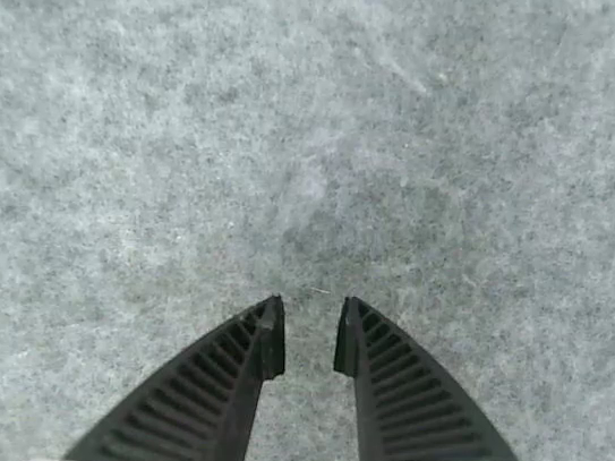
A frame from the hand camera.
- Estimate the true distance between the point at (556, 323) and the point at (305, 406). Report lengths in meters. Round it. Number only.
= 0.08
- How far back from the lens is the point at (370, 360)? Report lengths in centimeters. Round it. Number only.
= 11
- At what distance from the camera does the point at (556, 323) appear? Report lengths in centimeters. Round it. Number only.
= 16
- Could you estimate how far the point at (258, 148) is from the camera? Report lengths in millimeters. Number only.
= 149
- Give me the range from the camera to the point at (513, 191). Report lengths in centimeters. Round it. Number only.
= 16
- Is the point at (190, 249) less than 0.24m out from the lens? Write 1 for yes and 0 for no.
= 1
